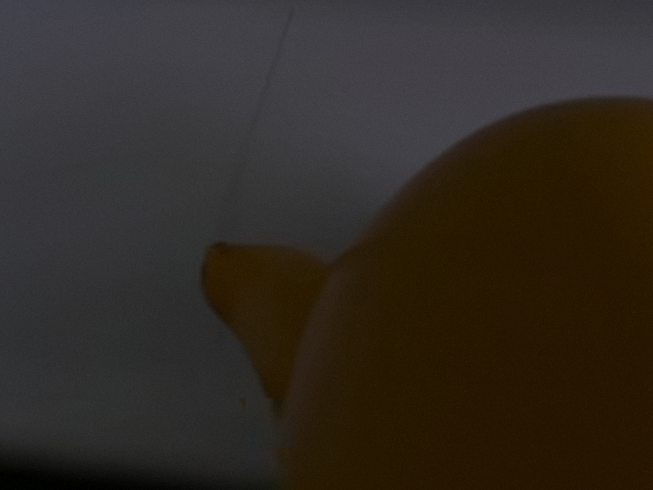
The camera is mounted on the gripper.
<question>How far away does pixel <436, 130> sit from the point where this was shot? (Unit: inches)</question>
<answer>10.2</answer>
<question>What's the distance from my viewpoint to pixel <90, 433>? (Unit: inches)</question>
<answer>9.1</answer>
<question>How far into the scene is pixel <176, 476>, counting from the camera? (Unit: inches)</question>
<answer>8.8</answer>
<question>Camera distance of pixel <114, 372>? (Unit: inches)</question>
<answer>9.4</answer>
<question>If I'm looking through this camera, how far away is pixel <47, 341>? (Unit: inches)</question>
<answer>9.7</answer>
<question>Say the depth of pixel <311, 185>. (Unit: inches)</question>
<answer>10.1</answer>
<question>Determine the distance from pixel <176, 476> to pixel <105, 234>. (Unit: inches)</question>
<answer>2.7</answer>
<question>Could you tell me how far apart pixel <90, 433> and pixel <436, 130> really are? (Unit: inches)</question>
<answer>4.3</answer>
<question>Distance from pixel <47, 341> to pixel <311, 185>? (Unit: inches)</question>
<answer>2.8</answer>
